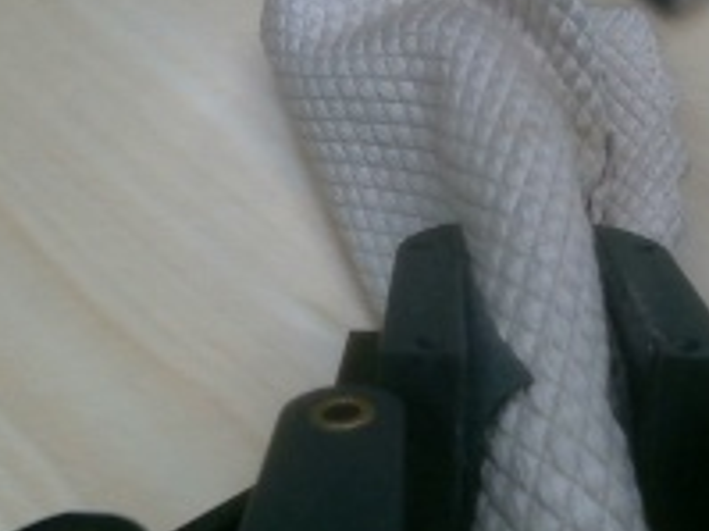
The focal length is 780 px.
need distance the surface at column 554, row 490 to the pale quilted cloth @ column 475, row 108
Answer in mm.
approx. 45 millimetres
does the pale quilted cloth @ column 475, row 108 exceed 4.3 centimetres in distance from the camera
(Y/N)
Y
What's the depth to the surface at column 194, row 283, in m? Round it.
approx. 0.13 metres
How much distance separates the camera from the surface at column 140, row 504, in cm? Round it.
approx. 11 centimetres
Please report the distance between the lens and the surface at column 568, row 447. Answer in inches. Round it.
approx. 3 inches
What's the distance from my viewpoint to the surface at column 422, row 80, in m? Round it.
approx. 0.10 metres
